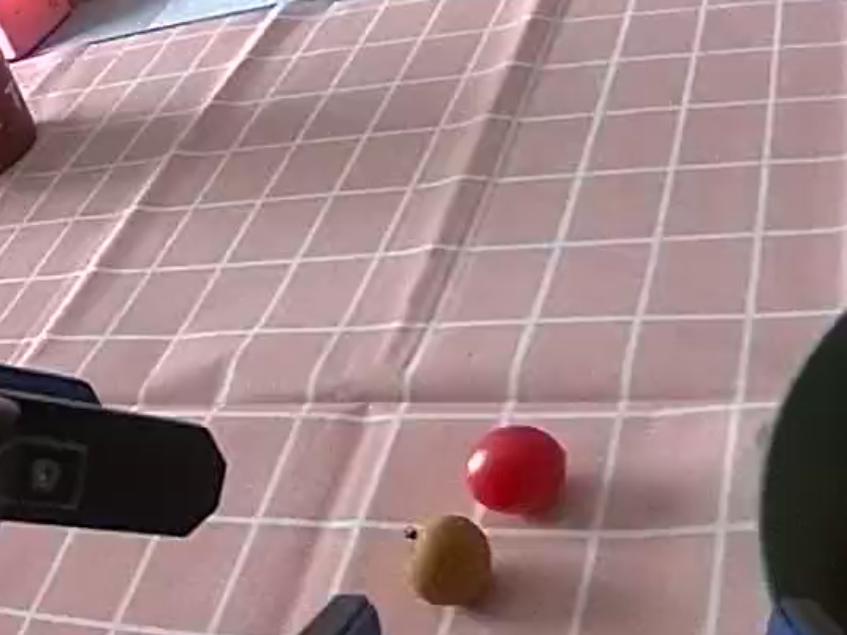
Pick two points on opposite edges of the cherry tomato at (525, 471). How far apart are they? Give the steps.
Physical span ≈ 3.0 cm
Edges: (466, 471), (565, 471)
Apparent span = 565 − 466 = 99 px
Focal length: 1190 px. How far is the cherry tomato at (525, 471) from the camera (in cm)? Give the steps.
Distance from the camera = focal length × physical span / apparent span = 1190 × 3.0 / 99 = 36.1 cm
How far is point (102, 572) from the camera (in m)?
0.389
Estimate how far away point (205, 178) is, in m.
0.575
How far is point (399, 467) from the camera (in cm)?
39.5
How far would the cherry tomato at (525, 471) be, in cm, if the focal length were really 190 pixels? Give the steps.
Distance from the camera = focal length × physical span / apparent span = 190 × 3.0 / 99 = 5.8 cm
